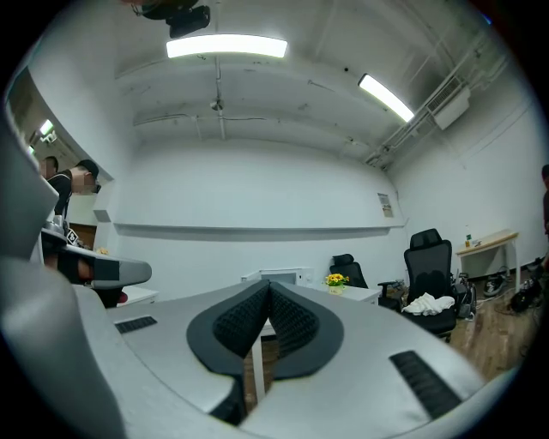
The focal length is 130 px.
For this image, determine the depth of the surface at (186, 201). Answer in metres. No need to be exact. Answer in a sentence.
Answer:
That's 1.5 metres.
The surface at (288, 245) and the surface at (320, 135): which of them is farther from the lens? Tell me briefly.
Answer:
The surface at (320, 135), by depth.
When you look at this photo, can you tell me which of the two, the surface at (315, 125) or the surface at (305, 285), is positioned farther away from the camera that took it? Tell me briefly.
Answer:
Probably the surface at (315, 125).
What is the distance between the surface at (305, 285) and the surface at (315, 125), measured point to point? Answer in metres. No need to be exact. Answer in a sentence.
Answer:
They're about 2.3 metres apart.
